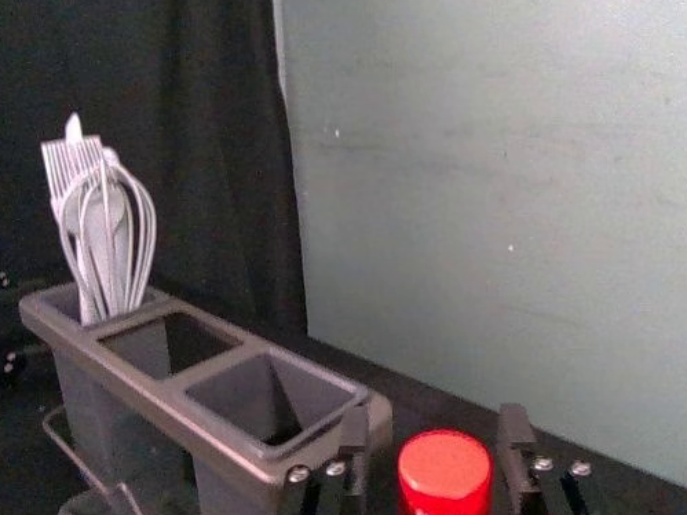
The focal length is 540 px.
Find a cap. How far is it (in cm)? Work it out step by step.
Location: (444, 482)
Edges: (398, 487), (492, 487)
Apparent size = 492 − 398 = 94 px
Actual size ≈ 2.8 cm
Distance = focal length × actual size / apparent size = 540 × 2.8 / 94 = 16.1 cm
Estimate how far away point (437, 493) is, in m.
0.15
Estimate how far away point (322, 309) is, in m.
1.03
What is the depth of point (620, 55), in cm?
60.9
